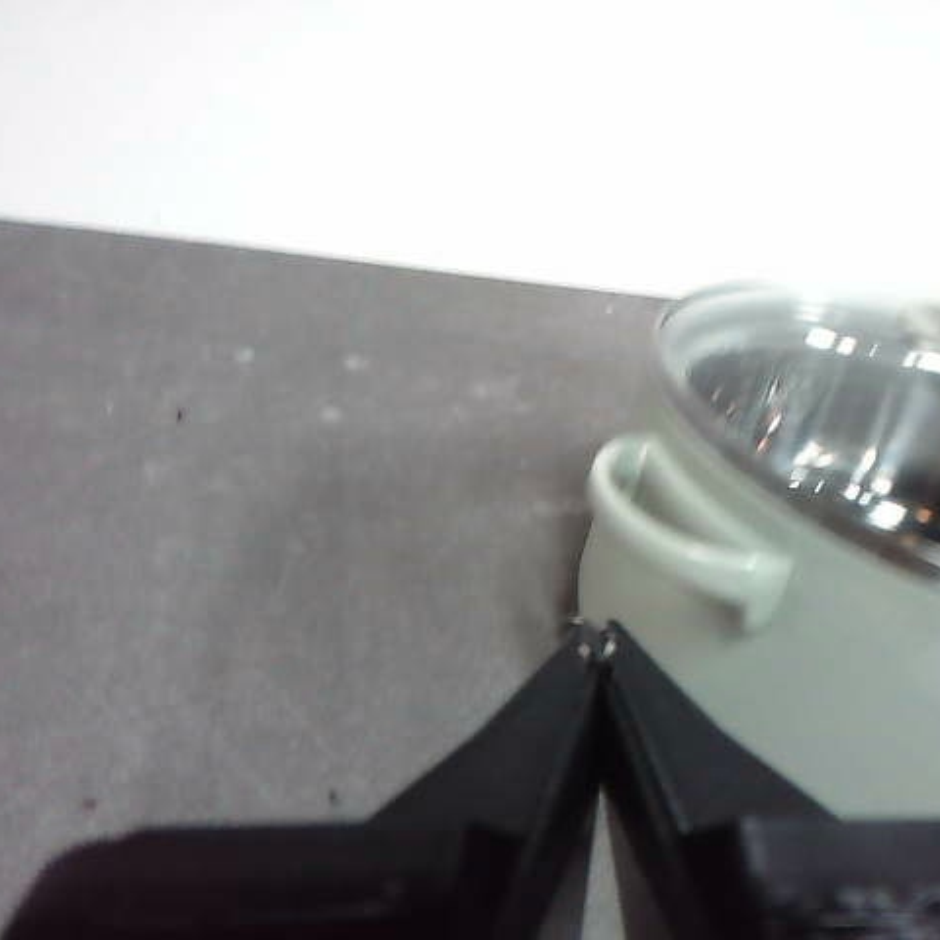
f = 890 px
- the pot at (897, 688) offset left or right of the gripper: 0.08 m to the right
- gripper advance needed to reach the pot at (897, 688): 0.09 m
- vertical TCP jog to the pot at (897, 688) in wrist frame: 0.07 m down
